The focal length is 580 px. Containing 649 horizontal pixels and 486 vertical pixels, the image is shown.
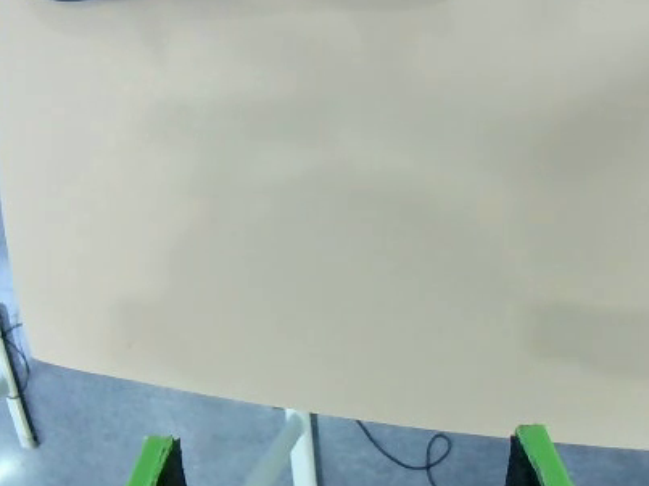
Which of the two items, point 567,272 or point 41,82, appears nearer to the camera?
point 567,272

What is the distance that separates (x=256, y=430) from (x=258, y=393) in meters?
1.151

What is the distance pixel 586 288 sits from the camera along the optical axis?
22.4 centimetres

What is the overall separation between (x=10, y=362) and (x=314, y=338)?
163.4cm

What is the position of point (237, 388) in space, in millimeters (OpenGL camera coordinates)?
(-45, -74, -291)

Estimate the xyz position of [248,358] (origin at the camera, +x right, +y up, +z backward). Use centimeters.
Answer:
(-3.8, -5.7, -28.4)

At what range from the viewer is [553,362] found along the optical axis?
0.777 ft

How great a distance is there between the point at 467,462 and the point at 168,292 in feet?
3.739

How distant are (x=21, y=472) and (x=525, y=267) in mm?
2047

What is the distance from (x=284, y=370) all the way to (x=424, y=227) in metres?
0.100

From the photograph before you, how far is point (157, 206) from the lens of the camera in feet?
0.913

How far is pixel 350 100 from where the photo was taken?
0.236m

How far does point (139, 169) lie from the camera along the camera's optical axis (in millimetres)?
276

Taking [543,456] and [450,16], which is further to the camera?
[450,16]

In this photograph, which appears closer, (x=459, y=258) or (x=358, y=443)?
(x=459, y=258)

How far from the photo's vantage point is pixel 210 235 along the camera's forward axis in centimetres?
27.3

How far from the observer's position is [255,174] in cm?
25.7

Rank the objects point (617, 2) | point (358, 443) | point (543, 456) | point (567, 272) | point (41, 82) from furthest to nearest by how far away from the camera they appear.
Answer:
point (358, 443)
point (41, 82)
point (567, 272)
point (617, 2)
point (543, 456)

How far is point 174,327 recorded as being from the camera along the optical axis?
11.54 inches

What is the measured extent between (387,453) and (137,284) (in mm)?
1126

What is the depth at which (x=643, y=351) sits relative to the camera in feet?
0.729

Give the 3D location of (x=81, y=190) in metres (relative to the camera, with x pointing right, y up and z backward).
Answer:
(-0.129, 0.029, -0.291)

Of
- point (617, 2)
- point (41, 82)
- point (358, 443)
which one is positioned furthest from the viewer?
point (358, 443)
